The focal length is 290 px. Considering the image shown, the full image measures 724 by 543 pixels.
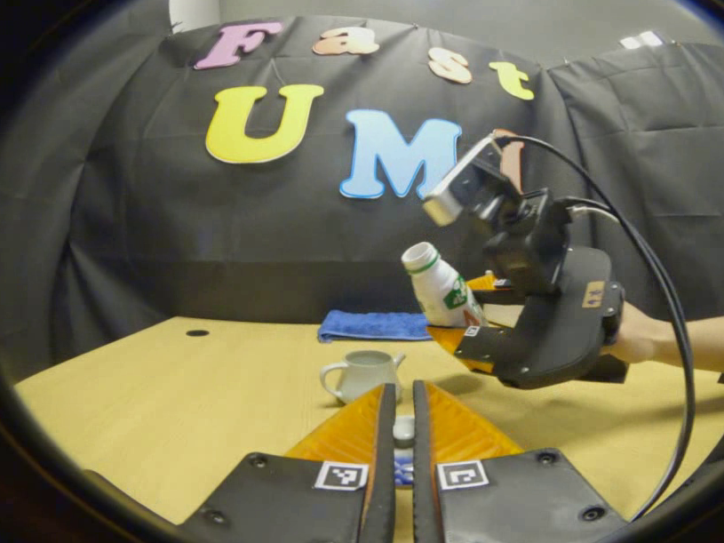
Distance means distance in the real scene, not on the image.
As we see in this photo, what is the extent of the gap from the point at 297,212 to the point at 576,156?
1.060m

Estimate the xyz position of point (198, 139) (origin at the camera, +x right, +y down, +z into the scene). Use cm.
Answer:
(-49.9, -42.9, 65.1)

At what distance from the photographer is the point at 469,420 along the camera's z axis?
9.3 centimetres

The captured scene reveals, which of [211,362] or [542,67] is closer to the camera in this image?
[211,362]

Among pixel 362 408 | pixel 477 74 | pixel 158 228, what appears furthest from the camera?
pixel 477 74

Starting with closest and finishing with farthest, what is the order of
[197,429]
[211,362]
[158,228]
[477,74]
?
1. [197,429]
2. [211,362]
3. [158,228]
4. [477,74]

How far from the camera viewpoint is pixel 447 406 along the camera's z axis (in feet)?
0.352

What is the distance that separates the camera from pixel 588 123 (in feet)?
2.363

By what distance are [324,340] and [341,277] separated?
0.208 metres

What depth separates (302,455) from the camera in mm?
77

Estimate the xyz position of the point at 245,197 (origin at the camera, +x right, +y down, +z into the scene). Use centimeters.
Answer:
(-31.5, -21.7, 68.9)

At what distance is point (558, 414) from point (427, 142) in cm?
83.2

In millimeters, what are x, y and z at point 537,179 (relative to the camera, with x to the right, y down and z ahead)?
(631, -381, 839)

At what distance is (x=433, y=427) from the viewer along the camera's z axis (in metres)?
0.092

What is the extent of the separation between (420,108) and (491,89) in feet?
1.244

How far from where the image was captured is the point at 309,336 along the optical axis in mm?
652

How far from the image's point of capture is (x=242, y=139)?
676 millimetres

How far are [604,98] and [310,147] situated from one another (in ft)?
3.914

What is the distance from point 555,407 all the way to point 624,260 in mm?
754

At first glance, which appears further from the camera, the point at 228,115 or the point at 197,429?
the point at 228,115

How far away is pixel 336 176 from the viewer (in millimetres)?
726

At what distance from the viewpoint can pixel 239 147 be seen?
2.218 feet

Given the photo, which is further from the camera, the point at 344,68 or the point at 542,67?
the point at 542,67
